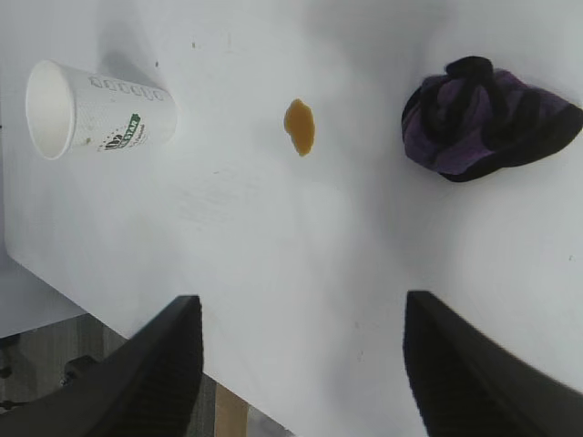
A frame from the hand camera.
In the real scene, the spot at pixel column 395, row 289 and the spot at pixel column 171, row 416 are separated by 0.26 m, point to point.
In the real scene, the spot at pixel column 514, row 138 and the spot at pixel column 455, row 291 are separated by 0.11 m, point to point.
In the real scene, the spot at pixel column 339, row 177 and the spot at pixel column 242, row 37 are separated by 0.16 m, point to point.
Depth-wise, of the spot at pixel column 339, row 177 and the spot at pixel column 455, row 291, the nearer is the spot at pixel column 455, row 291.
From the lens, the spot at pixel column 514, row 138 is about 0.26 m away.
